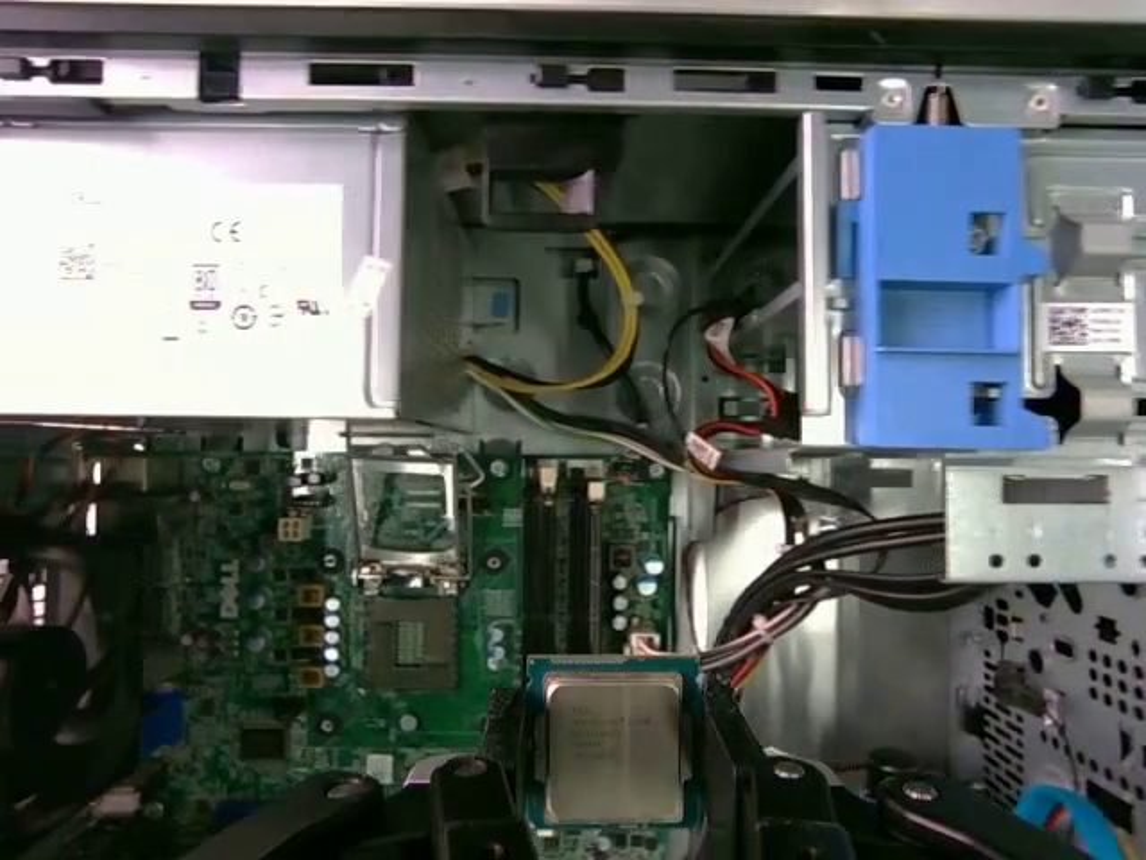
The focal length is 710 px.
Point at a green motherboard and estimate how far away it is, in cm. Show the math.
Position in the image: (341, 654)
Edges: (179, 646), (674, 610)
Span in the image = √((674 − 179)² + (646 − 610)²) = 496 px
True span ≈ 22.7 cm
Depth = focal length × true span ÷ span in the image = 710 × 22.7 ÷ 496 = 32.5 cm
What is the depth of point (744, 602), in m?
0.276
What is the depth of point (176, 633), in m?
0.321
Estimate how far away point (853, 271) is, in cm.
18.2
